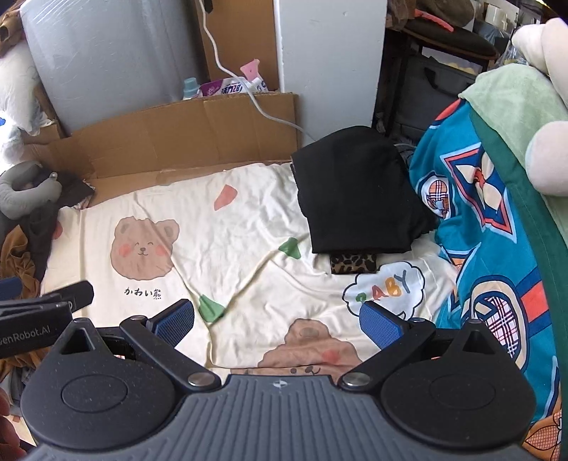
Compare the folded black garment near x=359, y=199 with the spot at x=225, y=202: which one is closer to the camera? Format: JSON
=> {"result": "folded black garment near x=359, y=199"}
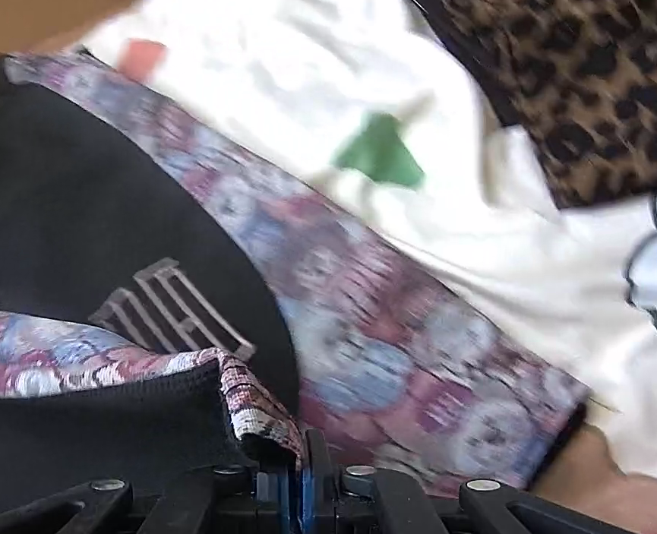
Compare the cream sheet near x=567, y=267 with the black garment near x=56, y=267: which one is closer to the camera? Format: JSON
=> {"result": "cream sheet"}
